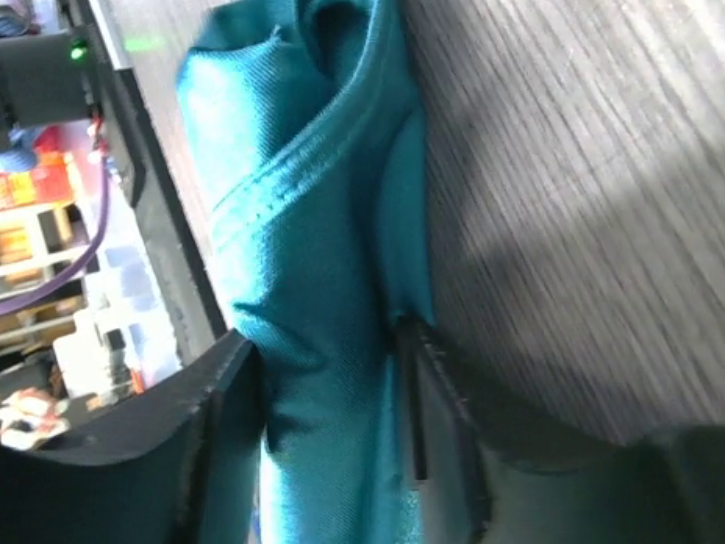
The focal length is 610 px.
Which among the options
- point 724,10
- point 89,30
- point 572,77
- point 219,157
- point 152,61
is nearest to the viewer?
point 724,10

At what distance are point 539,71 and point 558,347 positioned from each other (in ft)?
0.16

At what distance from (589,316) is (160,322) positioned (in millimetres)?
490

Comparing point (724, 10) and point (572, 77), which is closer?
point (724, 10)

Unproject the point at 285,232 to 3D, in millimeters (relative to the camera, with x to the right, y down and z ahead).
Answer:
(-14, -7, 112)

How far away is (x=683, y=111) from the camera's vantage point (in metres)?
0.08

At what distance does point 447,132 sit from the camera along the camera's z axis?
12.4cm

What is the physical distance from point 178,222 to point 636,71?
33.8 cm

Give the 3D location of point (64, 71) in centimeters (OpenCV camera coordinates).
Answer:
(-20.8, -14.0, 41.6)

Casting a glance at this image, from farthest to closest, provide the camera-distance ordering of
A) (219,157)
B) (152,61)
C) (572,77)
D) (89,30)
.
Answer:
1. (89,30)
2. (152,61)
3. (219,157)
4. (572,77)

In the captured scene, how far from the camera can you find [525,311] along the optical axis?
0.12m

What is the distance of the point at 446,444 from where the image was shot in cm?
8.6

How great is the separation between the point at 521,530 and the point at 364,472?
0.09m

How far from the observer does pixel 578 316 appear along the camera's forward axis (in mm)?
108

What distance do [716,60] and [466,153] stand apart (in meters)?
0.05

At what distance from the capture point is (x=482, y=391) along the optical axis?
0.315ft

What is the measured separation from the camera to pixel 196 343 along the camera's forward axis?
411 mm

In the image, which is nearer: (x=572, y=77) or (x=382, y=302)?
(x=572, y=77)

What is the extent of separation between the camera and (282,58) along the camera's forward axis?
113 millimetres

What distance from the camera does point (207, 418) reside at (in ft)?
0.28

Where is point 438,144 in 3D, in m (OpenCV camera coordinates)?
(0.016, -0.027, 0.129)

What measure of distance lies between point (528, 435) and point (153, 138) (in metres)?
0.38
